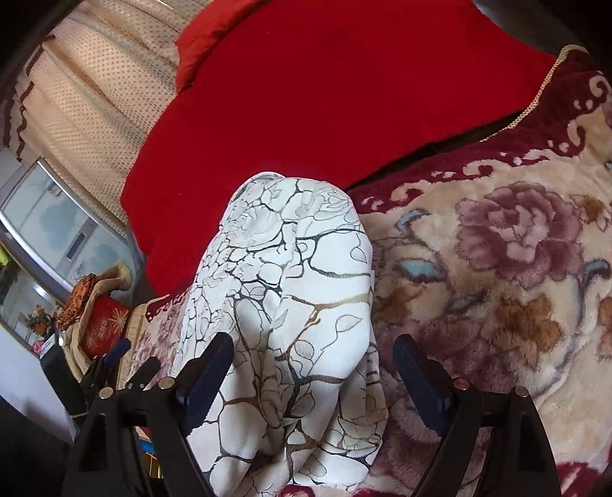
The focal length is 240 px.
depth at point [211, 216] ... 20.4 in
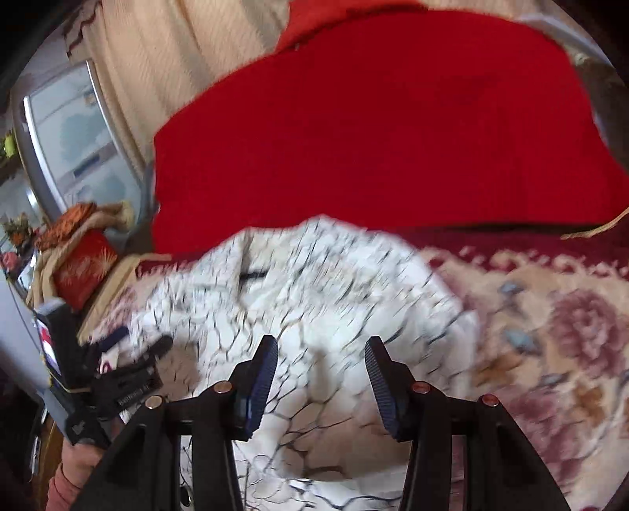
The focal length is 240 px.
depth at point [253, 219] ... 21.0 in
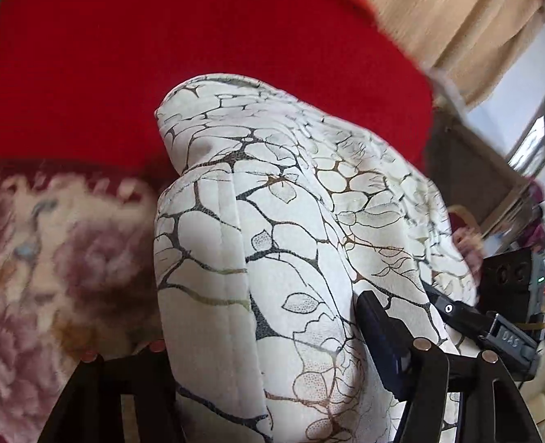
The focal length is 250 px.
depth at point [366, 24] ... 18.0 in
